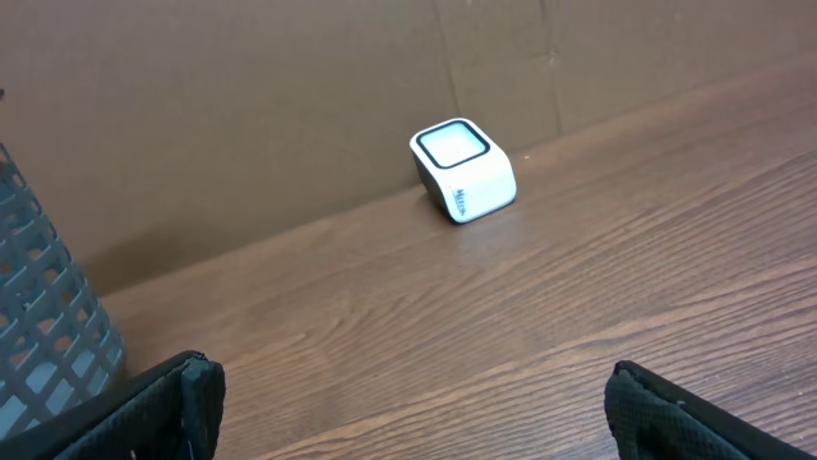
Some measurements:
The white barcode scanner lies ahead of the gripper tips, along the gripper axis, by 0.395 meters.
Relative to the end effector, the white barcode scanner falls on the right.
